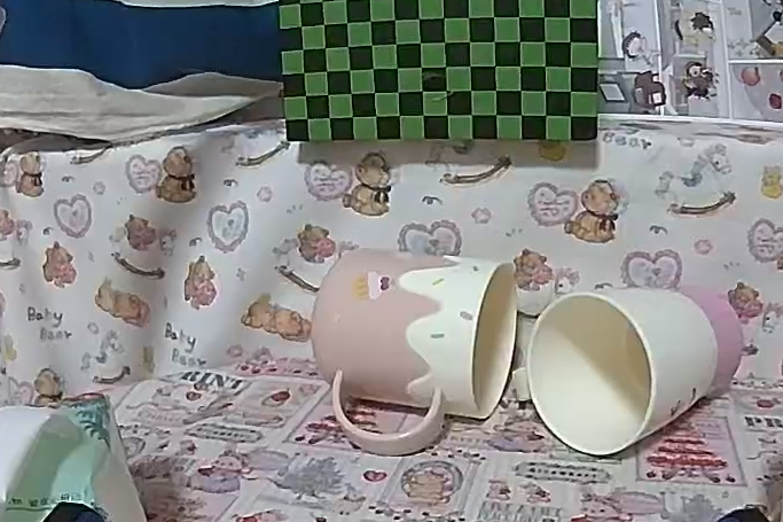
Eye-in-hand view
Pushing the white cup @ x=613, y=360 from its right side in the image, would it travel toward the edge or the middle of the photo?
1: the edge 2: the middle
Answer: 2
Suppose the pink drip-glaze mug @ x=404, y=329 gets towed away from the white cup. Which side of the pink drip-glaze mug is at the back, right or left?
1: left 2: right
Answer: 2
